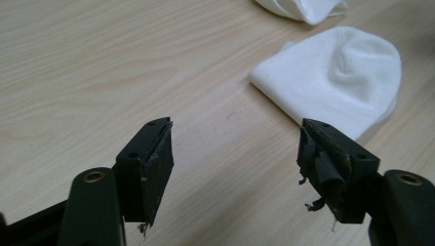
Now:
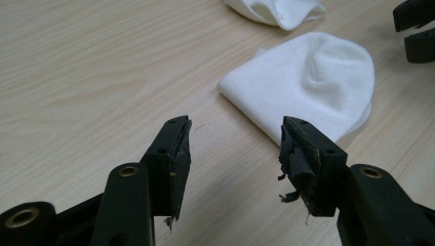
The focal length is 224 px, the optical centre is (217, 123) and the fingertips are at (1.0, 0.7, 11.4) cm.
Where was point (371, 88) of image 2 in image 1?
[397, 81]
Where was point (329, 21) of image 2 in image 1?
[351, 17]
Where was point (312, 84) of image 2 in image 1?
[340, 76]
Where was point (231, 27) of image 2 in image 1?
[256, 20]
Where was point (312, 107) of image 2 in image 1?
[340, 98]
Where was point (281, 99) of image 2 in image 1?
[310, 90]
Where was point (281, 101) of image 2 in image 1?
[310, 92]
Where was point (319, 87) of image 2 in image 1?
[347, 79]
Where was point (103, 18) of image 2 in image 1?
[131, 8]
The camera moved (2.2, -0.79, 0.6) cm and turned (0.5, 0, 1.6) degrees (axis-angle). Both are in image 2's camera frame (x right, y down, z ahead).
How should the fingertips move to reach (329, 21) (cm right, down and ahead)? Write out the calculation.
Match in image 1: (351, 17)
Lens distortion: small
Corrected for the turn = (351, 17) rotated by (-0.5, 0, -1.6) degrees = (347, 16)
Parallax in x = 347 - 329 = 18 px
Pixels from centre = 347 - 217 = 130 px
Depth = (focal length · move right - pixels from centre · move ahead) / parallax = (224 · 2.2 - 130 · 0.6) / 18 = (492.8 - 78) / 18 = 414.8 / 18 = 23.0 cm
Right of the camera ≈ 11.6 cm
Down from the camera ≈ -10.7 cm
From the fingertips = (right, down, depth) - fingertips = (11.6, -10.7, 23.0) - (1.0, 0.7, 11.4) = (10.6, -11.4, 11.6) cm
Between the fingers? no
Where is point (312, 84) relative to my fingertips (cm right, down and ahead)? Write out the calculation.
Match in image 1: (340, 76)
Lens distortion: small
Corrected for the turn = (340, 76) rotated by (-0.5, 0, -1.6) degrees = (338, 75)
Parallax in x = 338 - 312 = 26 px
Pixels from centre = 338 - 217 = 121 px
Depth = (focal length · move right - pixels from centre · move ahead) / parallax = (224 · 2.2 - 121 · 0.6) / 26 = (492.8 - 72.6) / 26 = 420.2 / 26 = 16.2 cm
Right of the camera = (x - centre x) · depth / focal length = (312 - 217) · 16.2 / 224 = 6.9 cm
Down from the camera = (y - centre y) · depth / focal length = (84 - 123) · 16.2 / 224 = -2.8 cm
From the fingertips = (right, down, depth) - fingertips = (6.9, -2.8, 16.2) - (1.0, 0.7, 11.4) = (5.9, -3.5, 4.8) cm
Between the fingers? no
